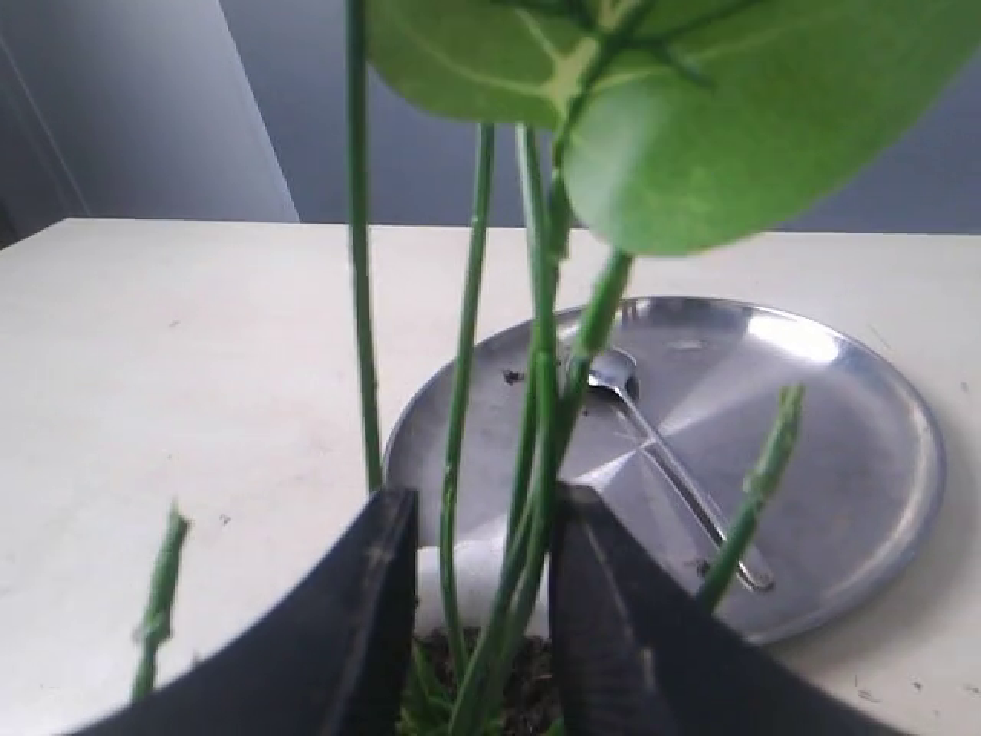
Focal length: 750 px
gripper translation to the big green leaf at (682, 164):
24 millimeters right, 59 millimeters up, 8 millimeters back
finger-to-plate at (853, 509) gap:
256 millimeters
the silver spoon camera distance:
440 millimeters
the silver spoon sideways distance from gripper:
78 millimeters right
